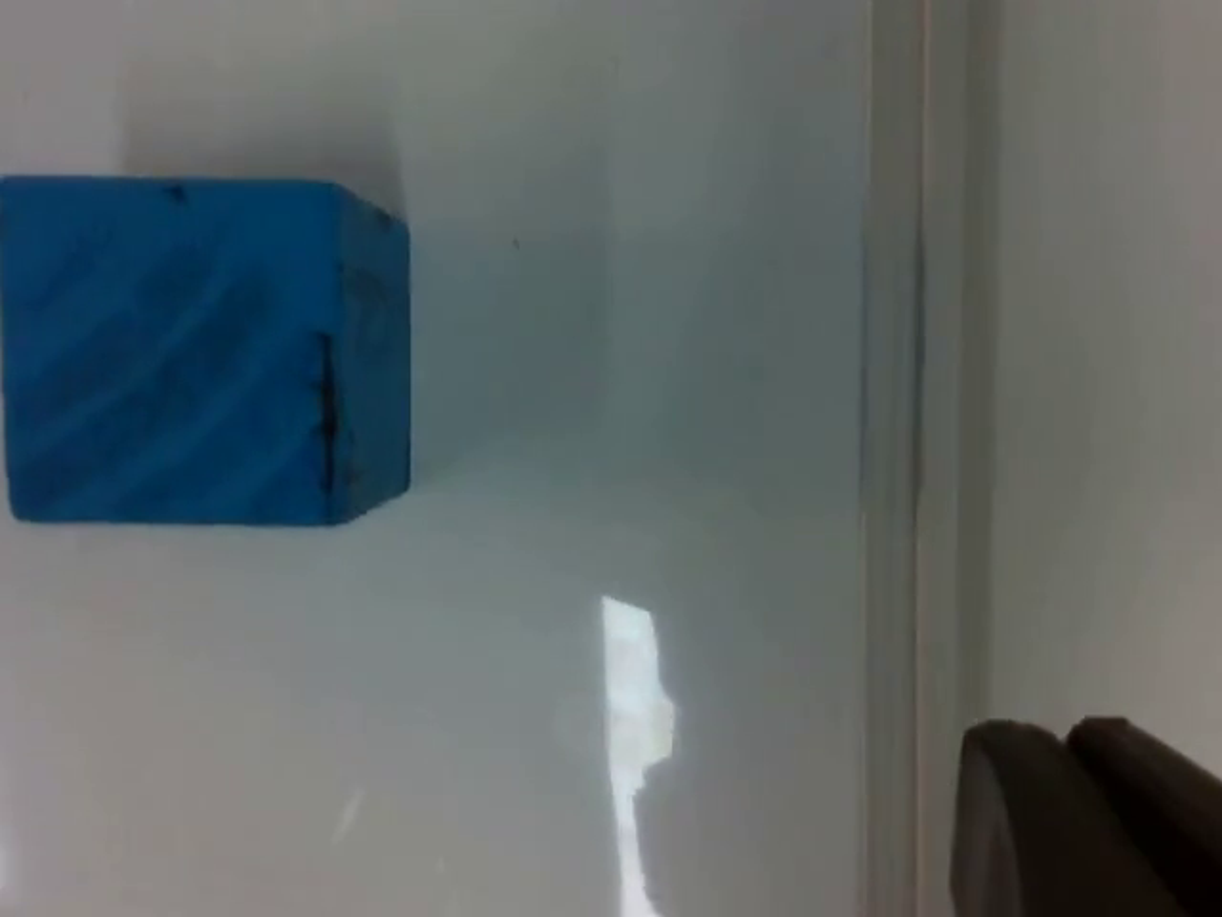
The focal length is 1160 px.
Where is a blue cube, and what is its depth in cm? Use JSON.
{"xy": [191, 346], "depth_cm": 16.6}
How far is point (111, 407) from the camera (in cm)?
16.7
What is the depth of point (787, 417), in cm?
21.3
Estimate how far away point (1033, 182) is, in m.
0.213
